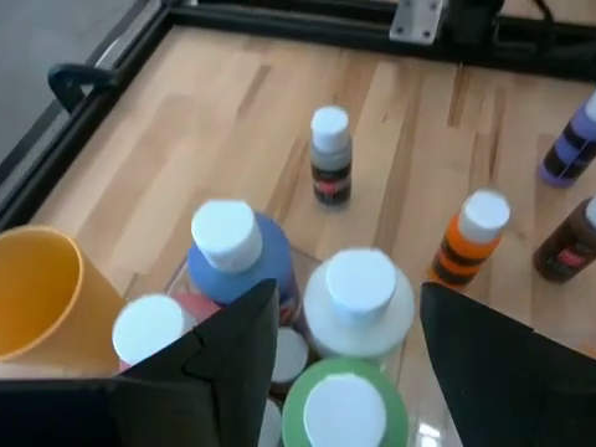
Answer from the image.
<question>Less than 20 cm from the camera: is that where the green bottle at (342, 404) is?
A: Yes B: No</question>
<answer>A</answer>
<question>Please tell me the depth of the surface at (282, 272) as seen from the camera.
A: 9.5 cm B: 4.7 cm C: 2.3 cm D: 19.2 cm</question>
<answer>D</answer>
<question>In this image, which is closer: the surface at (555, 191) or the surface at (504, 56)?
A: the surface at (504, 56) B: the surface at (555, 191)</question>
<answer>B</answer>
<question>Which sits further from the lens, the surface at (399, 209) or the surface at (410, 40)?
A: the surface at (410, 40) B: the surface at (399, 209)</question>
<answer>A</answer>
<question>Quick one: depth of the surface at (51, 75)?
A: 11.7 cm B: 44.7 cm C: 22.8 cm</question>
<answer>B</answer>
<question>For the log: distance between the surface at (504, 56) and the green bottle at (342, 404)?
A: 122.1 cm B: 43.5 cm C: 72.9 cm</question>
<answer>B</answer>
